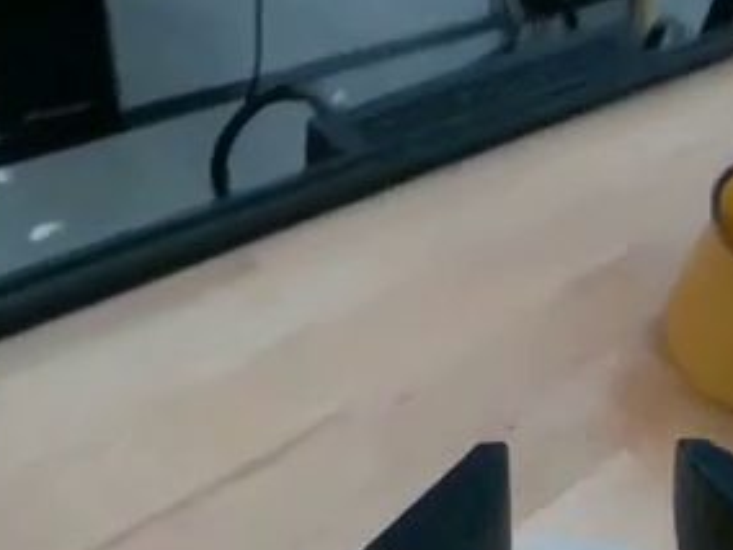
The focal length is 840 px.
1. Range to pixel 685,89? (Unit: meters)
Approximately 0.638 metres.
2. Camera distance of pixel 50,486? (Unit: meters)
Approximately 0.362 metres.
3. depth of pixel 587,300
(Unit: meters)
Approximately 0.466 metres.
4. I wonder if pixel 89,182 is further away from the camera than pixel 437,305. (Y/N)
Y.
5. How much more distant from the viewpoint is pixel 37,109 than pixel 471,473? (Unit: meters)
Approximately 1.723 metres.
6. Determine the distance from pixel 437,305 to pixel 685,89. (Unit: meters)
Approximately 0.326 metres.
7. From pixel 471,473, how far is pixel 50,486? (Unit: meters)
Approximately 0.309 metres.
